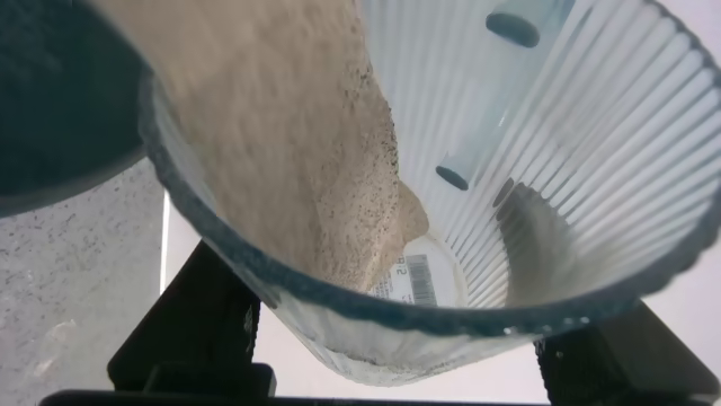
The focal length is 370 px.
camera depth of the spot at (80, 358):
0.338 m
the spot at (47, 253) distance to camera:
0.220 m
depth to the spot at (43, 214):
0.199 m
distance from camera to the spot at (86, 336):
0.325 m
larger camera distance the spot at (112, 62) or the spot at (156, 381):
The spot at (112, 62)
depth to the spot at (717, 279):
0.329 m
